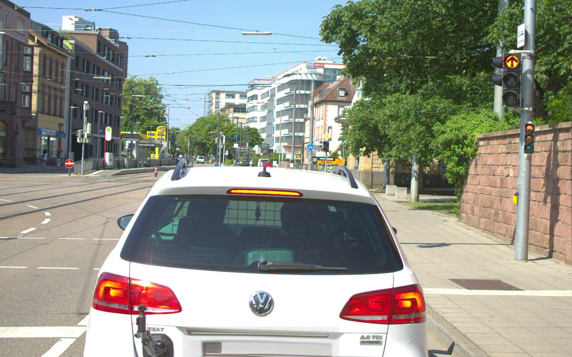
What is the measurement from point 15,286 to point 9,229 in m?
8.48

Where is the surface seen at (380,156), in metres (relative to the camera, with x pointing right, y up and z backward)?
(5.68, 1.06, -59.81)

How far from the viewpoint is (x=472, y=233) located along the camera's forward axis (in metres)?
20.5

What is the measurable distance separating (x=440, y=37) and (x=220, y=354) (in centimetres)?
2334

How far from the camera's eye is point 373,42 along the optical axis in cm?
2926

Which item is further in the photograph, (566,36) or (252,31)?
(252,31)

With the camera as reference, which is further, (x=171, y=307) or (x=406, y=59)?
(x=406, y=59)

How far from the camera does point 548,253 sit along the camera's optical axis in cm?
1671

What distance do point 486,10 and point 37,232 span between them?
13.6 meters

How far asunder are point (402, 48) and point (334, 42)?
3.02 meters

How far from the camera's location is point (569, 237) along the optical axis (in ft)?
51.5

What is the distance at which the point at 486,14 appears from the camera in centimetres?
2789

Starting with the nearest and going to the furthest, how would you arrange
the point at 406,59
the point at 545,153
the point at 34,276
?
the point at 34,276
the point at 545,153
the point at 406,59

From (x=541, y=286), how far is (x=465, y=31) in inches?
680

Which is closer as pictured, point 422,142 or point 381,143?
point 422,142

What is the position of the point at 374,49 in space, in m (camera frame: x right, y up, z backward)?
(2.54, 3.51, -28.66)

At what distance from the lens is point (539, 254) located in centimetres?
1677

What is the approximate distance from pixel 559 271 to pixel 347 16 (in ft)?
51.5

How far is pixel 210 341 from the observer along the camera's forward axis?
181 inches

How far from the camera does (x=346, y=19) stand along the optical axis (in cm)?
2879

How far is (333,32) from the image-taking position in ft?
94.2

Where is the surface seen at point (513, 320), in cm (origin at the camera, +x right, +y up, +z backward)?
(211, -133, -937)

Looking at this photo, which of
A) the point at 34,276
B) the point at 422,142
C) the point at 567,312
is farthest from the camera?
the point at 422,142
